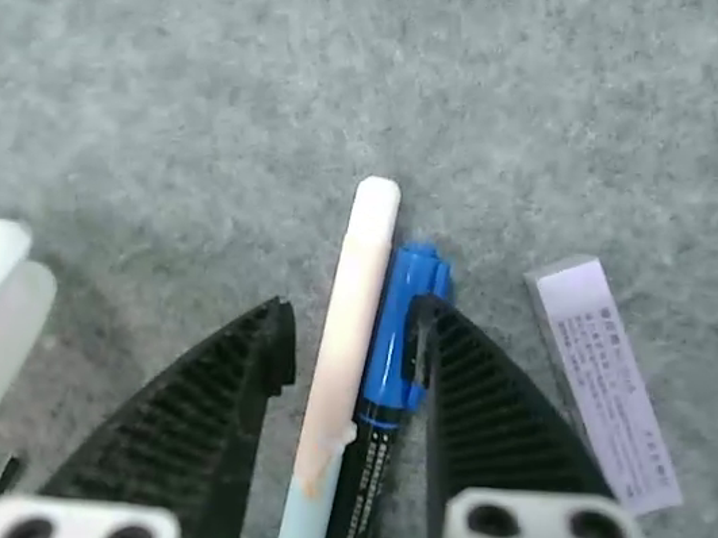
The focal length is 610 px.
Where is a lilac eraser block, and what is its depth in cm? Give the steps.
Pixel: (598, 380)
Endpoints: (558, 261), (648, 513)
Apparent span = √((648 - 558)² + (513 - 261)²) = 268 px
True span ≈ 6.2 cm
Depth = focal length × true span / apparent span = 610 × 6.2 / 268 = 14.1 cm
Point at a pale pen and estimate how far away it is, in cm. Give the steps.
Pixel: (348, 272)
Endpoints: (315, 371), (360, 380)
Apparent span = √((360 - 315)² + (380 - 371)²) = 46 px
True span ≈ 1.1 cm
Depth = focal length × true span / apparent span = 610 × 1.1 / 46 = 14.6 cm
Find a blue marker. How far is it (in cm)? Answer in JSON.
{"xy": [399, 326], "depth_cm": 14.6}
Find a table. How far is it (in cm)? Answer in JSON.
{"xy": [561, 56], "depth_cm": 15.0}
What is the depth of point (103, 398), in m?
0.17
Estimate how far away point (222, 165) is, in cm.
16.0
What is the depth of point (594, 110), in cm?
15.0
